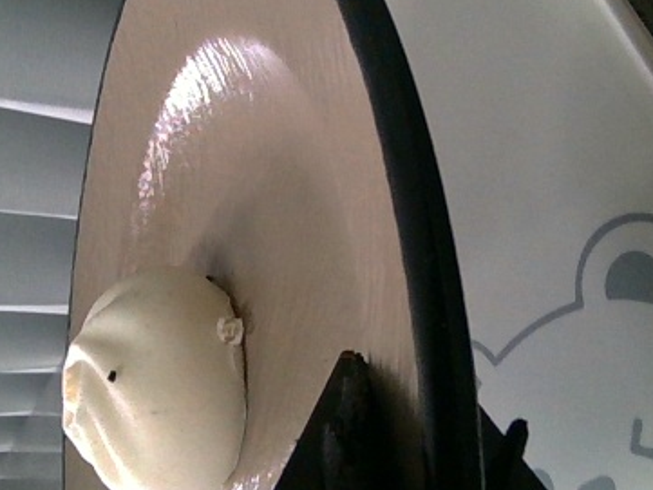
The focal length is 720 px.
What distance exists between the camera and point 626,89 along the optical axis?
0.568ft

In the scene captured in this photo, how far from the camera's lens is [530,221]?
0.198 m

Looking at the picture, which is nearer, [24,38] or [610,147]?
[610,147]

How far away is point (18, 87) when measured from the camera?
0.392 meters

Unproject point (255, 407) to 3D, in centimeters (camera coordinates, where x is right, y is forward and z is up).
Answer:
(-1.5, 15.8, -3.5)

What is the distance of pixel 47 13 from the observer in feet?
1.253

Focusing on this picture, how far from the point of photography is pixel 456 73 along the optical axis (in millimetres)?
232

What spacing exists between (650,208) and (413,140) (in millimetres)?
115

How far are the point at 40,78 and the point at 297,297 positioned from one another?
1.028ft

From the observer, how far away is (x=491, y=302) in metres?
0.209

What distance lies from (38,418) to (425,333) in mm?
874

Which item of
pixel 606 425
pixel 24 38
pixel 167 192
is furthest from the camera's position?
pixel 24 38

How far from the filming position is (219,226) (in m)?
0.179

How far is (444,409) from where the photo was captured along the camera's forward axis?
0.069 meters

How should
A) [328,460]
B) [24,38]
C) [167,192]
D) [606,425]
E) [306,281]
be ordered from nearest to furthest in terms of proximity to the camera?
1. [328,460]
2. [306,281]
3. [606,425]
4. [167,192]
5. [24,38]

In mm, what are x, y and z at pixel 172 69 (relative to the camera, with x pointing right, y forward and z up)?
(-40, 186, 46)

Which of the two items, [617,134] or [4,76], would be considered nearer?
[617,134]

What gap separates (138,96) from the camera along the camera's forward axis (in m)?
0.208

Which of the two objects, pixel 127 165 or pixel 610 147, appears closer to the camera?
pixel 610 147

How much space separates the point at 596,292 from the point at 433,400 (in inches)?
4.76

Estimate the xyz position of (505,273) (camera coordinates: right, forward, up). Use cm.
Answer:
(5.0, 20.5, -0.8)

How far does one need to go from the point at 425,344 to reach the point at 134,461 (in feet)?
0.342

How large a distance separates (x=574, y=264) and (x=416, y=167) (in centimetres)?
12.5
